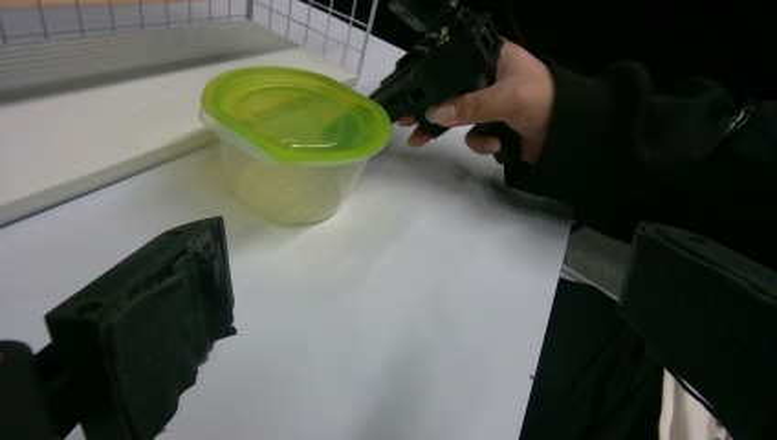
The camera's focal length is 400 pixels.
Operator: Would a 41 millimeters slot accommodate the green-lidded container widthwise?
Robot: No
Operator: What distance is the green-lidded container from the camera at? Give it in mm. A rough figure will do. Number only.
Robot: 243
